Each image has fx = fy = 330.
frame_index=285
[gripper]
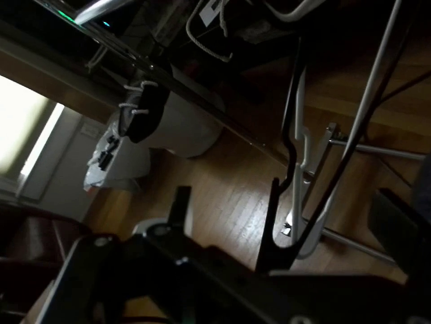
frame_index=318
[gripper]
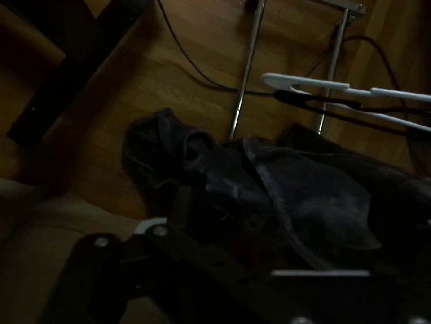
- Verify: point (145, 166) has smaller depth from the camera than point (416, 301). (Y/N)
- N
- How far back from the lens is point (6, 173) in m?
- 0.99 metres
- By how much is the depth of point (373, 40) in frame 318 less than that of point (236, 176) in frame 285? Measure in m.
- 0.30 metres
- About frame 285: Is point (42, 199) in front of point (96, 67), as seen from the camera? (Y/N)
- N
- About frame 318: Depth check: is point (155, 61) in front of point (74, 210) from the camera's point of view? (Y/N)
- N
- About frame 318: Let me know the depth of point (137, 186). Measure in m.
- 1.04 metres
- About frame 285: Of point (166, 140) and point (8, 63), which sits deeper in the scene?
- point (8, 63)
